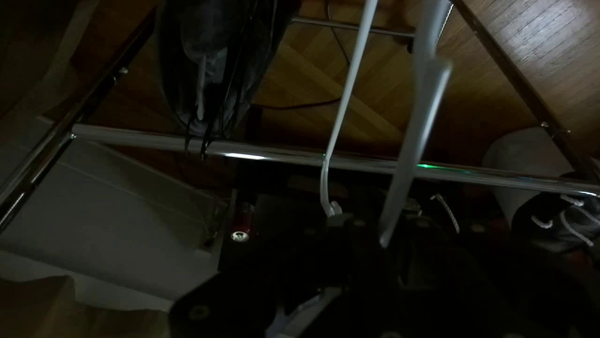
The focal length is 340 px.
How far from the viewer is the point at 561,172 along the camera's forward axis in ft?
3.91

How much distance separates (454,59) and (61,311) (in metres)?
1.44

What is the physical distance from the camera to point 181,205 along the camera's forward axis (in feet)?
5.27

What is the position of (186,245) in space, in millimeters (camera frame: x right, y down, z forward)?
(-507, 327, 1500)

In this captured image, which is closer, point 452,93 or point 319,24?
point 319,24

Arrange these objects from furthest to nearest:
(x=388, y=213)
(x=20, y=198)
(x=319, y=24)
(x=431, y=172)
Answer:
(x=319, y=24)
(x=431, y=172)
(x=20, y=198)
(x=388, y=213)

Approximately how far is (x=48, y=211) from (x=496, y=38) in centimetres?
167.4

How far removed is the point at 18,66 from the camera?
31.57 inches

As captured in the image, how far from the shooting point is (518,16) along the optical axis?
3.661ft

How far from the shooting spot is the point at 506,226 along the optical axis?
1651 mm

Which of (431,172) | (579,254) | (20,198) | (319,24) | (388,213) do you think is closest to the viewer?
(388,213)

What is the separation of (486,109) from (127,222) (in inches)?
59.52

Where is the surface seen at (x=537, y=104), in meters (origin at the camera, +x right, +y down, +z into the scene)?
(0.417, -0.117, 0.610)

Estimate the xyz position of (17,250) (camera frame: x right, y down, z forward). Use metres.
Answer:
(-0.902, 0.254, 1.087)

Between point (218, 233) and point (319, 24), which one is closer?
point (319, 24)

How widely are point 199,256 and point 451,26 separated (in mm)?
1324

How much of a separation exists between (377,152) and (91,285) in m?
1.19

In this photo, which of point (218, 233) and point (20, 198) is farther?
point (218, 233)

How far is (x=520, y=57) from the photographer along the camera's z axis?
1213 millimetres

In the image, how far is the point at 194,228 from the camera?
1.57 meters

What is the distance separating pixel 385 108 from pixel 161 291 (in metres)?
1.12

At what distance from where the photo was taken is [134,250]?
1343mm

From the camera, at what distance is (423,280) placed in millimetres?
103
